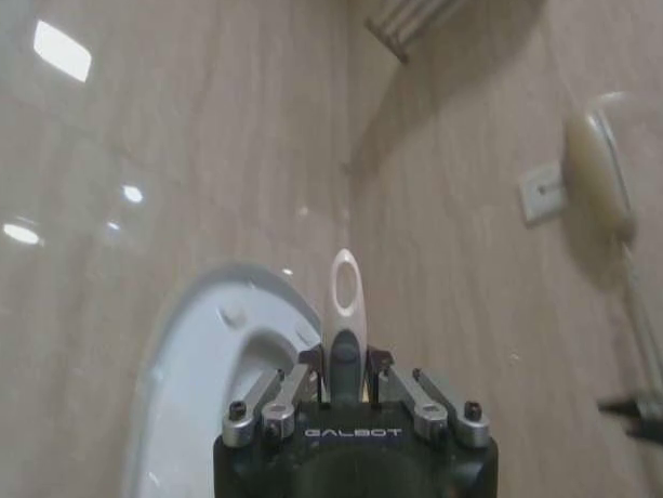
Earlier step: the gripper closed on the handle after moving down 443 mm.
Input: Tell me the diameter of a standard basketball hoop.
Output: A standard basketball hoop is 18 inches, or about 46 cm, in diameter.
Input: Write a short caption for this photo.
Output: A robotic gripper grasps a handle beside a toilet in a beige bathroom.
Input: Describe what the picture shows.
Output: A robot gripper holds a white and grey handle with a hole in its end in a tiled bathroom, with a white toilet on the left and a hair dryer-like device on the wall at the right.
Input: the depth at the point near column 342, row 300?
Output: 19.4 centimetres from the camera.
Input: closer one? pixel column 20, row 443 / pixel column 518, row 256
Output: Looks like pixel column 20, row 443.
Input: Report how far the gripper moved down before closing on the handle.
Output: The gripper moved down 443 mm.
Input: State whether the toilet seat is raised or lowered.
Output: Raised
